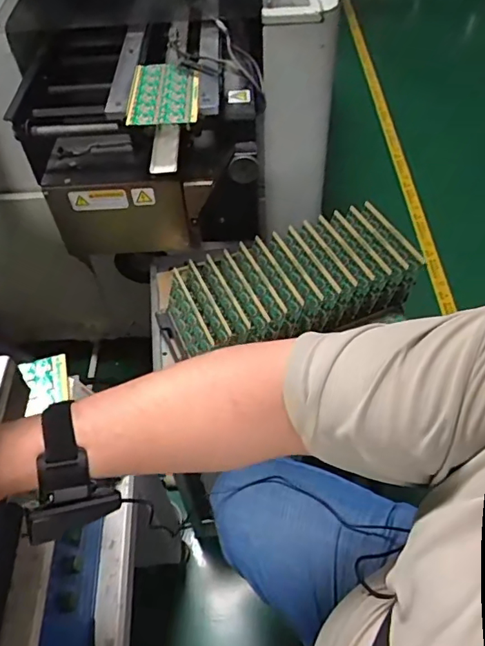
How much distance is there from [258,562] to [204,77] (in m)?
0.70

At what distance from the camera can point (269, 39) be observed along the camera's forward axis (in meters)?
0.87

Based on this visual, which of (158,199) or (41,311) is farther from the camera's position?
(41,311)

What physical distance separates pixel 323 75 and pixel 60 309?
35.43 inches

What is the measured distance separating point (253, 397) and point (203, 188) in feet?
1.94

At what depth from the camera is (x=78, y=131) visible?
86.2 centimetres

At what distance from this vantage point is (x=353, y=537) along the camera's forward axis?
25.56 inches

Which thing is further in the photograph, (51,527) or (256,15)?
(256,15)

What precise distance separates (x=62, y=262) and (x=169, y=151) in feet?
1.95

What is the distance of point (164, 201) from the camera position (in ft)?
2.99

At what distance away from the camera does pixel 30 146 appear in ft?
2.83

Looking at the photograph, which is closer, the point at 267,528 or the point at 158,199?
the point at 267,528

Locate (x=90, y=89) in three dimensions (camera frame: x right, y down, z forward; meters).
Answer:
(-0.290, -0.445, 0.973)

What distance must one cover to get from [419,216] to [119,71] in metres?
1.52

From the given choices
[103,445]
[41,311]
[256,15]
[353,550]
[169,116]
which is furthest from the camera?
[41,311]

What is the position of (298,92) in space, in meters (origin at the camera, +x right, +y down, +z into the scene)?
(0.107, -0.437, 0.966)

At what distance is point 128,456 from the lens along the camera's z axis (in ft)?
1.28

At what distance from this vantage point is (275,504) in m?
0.70

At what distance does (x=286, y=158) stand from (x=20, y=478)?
0.96 meters

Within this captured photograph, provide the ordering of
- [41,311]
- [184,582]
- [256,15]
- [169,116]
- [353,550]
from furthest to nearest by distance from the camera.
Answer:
[41,311] > [184,582] > [256,15] > [169,116] > [353,550]

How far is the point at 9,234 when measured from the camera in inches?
45.89

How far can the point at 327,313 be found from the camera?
864 millimetres

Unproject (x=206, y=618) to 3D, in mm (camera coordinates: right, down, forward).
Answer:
(-83, 688, 1187)
